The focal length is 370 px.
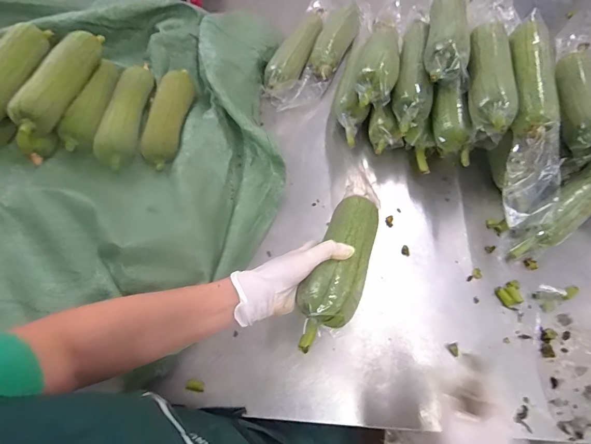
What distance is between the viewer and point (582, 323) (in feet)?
1.73

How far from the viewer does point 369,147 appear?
0.68 m

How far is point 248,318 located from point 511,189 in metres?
0.41

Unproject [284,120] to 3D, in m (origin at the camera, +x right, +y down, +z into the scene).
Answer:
(-0.022, -0.201, 0.729)

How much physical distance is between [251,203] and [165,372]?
0.893 feet

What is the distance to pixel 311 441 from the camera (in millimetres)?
485

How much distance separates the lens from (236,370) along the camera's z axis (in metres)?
0.50

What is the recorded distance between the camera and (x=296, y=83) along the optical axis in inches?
27.93

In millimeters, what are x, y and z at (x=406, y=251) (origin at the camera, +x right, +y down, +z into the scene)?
(176, 47, 587)

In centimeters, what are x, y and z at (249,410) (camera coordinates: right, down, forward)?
(-6.0, 24.5, 48.1)

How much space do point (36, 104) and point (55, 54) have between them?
0.350ft

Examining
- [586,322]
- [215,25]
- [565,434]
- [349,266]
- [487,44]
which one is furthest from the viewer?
[215,25]

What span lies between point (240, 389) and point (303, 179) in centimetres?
34.4

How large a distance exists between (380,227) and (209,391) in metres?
0.35

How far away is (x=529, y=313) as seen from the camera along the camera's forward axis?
54.4 centimetres

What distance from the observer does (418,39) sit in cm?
64.5

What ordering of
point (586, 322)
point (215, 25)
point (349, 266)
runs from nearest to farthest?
point (349, 266)
point (586, 322)
point (215, 25)

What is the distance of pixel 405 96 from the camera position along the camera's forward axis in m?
0.60

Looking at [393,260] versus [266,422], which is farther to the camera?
[393,260]

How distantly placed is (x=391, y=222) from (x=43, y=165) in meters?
0.60

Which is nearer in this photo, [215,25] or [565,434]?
[565,434]

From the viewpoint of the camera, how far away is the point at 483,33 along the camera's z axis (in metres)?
0.59

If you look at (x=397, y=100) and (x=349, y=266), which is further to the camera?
(x=397, y=100)
